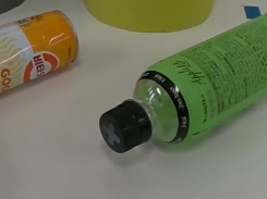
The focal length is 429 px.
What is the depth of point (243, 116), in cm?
35.8
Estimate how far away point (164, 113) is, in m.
0.291
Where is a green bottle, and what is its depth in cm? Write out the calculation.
Pixel: (222, 75)
Edges: (186, 49), (227, 121)
Size in pixels = √((227 − 186)² + (121 − 49)²) = 83 px
Physical size ≈ 6.2 cm
Depth = focal length × physical size ÷ size in pixels = 429 × 6.2 ÷ 83 = 32.0 cm
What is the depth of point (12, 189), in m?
0.286
